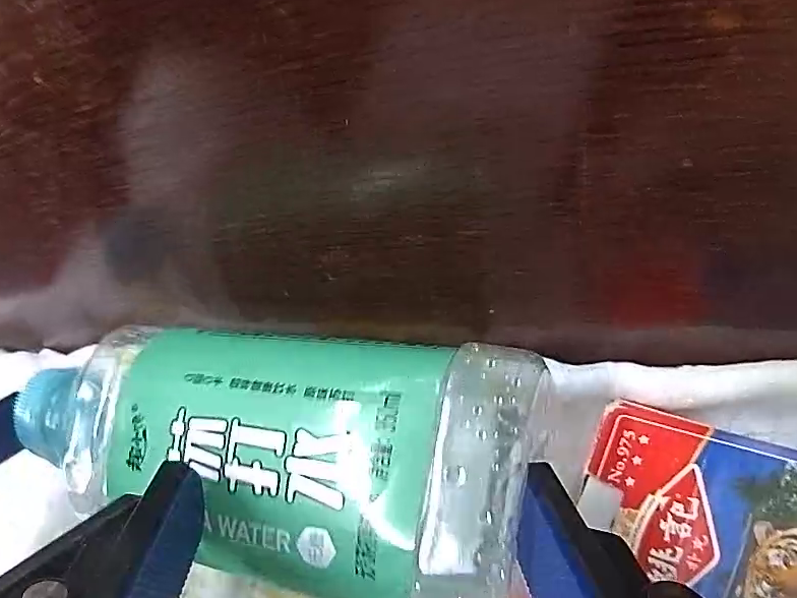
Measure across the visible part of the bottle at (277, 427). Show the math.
Physical size ≈ 5.1 cm
Endpoints: (250, 575), (294, 337)
Size in pixels = √((294 - 250)² + (575 - 337)²) = 242 px
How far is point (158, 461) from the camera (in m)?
0.13
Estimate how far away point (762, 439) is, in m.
0.12
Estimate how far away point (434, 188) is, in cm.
10.4
